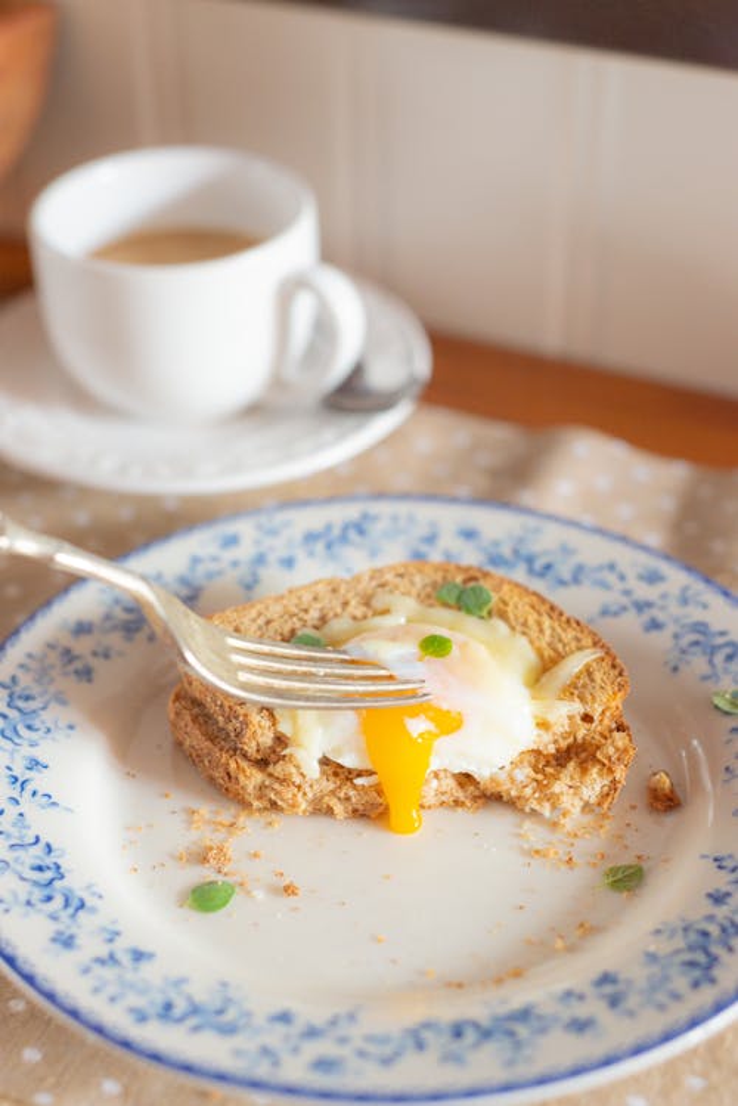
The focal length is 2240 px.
how far away is the spoon from the camera in this shot
No need to be exact. Answer: 744 mm.
For my depth test, please say which of point [77, 9] and the fork tine at [325, 700] is the farther object. Answer: Point [77, 9].
What's the distance to the toasted bread slice from the camera position? No need to be exact. Answer: 595 mm.
What's farther from the viewpoint: the cup handle at [334, 325] or the egg at [452, 715]? Answer: The cup handle.
what is distance of the white ceramic cup at [192, 303] to the camera
No need to be exact. Answer: 708 mm.
Point [326, 482] is how far from the camera? No need to be exact. Answer: 743 mm.
